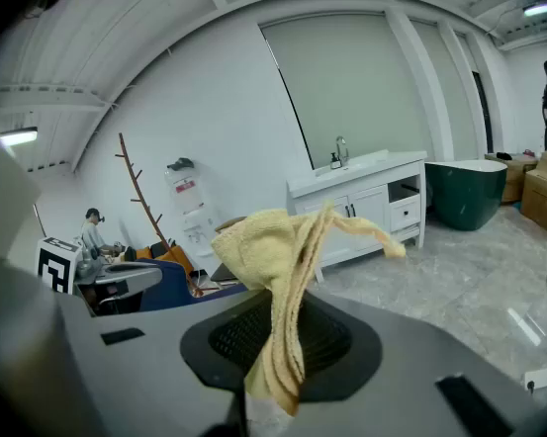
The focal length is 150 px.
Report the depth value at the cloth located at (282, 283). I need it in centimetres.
Approximately 9.4 centimetres.
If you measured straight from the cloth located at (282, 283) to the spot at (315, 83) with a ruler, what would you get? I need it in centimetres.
They're about 176.1 centimetres apart.
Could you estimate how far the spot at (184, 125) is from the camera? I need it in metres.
Estimated at 1.287 metres.
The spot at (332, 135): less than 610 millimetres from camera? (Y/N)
N
